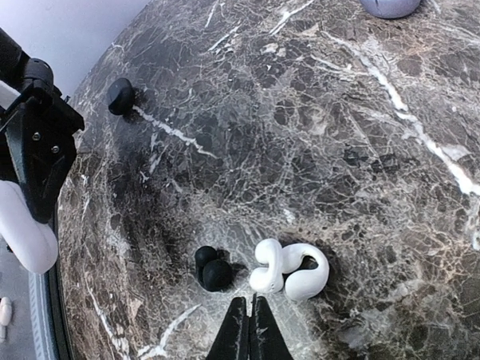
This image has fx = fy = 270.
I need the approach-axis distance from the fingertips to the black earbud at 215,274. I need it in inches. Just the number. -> 1.4
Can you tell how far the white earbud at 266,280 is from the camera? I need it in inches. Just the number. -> 4.4
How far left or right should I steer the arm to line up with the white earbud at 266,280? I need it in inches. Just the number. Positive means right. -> 0.3
